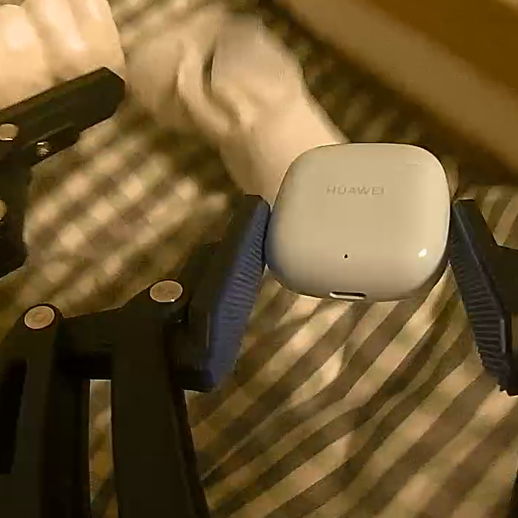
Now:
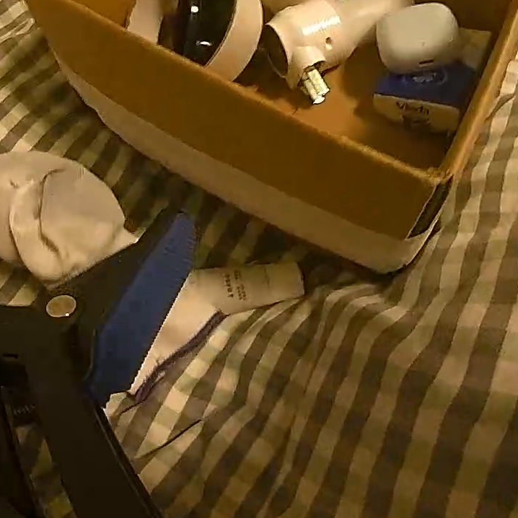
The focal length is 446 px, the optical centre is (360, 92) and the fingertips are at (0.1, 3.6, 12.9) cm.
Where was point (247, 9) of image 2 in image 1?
out of view
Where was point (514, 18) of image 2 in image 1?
out of view
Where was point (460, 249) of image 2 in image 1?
out of view
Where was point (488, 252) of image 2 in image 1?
out of view
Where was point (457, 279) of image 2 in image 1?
out of view
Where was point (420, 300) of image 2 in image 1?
out of view
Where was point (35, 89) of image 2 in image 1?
out of view
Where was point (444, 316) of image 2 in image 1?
out of view
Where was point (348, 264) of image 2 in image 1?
[501, 172]
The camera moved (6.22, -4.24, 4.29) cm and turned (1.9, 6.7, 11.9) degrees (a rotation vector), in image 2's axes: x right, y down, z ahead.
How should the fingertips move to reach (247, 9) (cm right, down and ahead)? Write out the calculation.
Match in image 1: out of view, so can't triangulate
Estimated depth ≈ 22.5 cm
Right of the camera ≈ -5.9 cm
Down from the camera ≈ -4.4 cm
Offset = (right, down, depth) − fingertips = (-5.9, -4.4, 22.5) − (0.1, 3.6, 12.9) = (-6.0, -8.0, 9.6) cm
Between the fingers? no
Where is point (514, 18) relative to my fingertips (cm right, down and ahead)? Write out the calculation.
Match in image 1: out of view, so can't triangulate
Estimated depth ≈ 16.4 cm
Right of the camera ≈ 6.0 cm
Down from the camera ≈ -2.9 cm
Offset = (right, down, depth) − fingertips = (6.0, -2.9, 16.4) − (0.1, 3.6, 12.9) = (5.9, -6.5, 3.5) cm
Between the fingers? no
